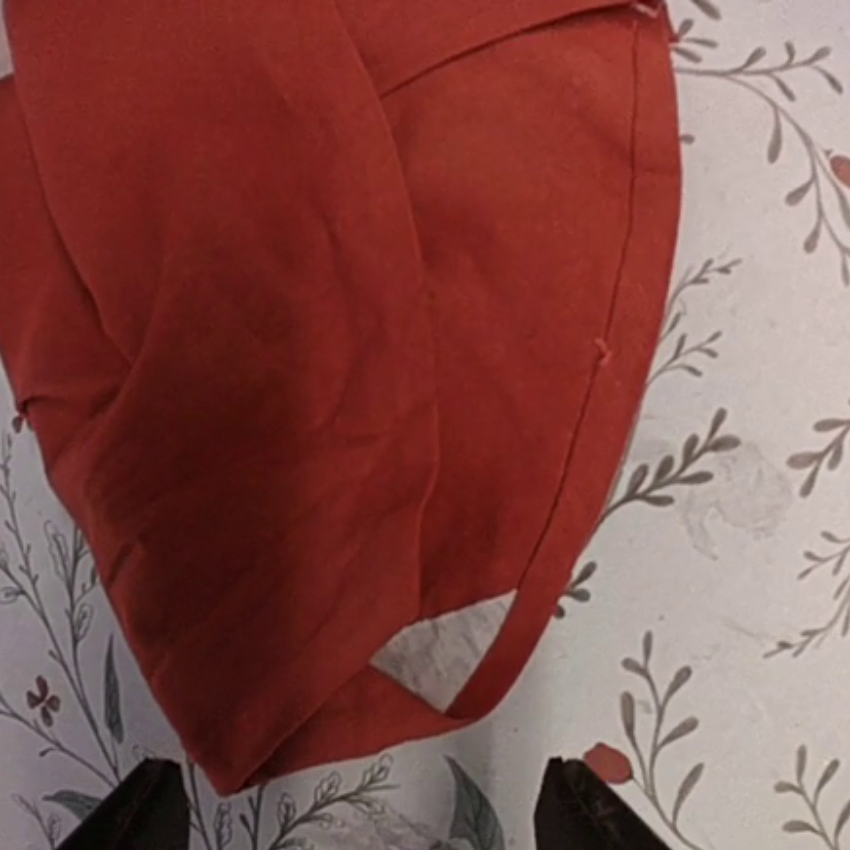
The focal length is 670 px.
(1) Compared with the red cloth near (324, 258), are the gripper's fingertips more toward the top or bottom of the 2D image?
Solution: bottom
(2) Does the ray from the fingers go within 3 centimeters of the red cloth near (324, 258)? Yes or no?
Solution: no
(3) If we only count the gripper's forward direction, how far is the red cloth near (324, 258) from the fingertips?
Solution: 7.8 centimeters
